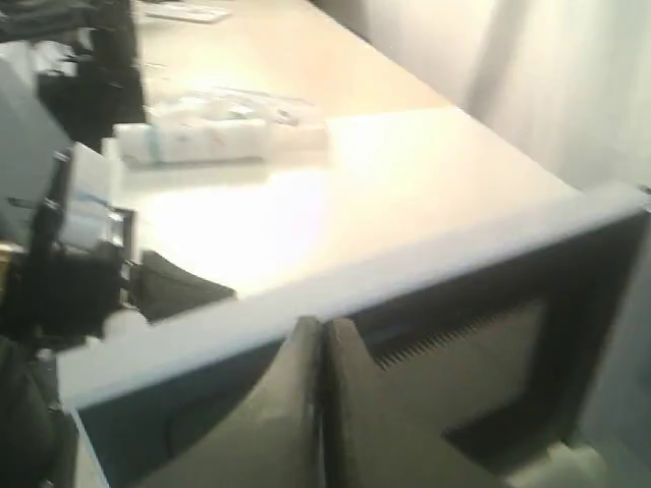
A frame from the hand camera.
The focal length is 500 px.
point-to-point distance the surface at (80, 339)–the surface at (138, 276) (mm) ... 52
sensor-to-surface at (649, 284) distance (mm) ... 345
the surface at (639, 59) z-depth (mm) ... 793
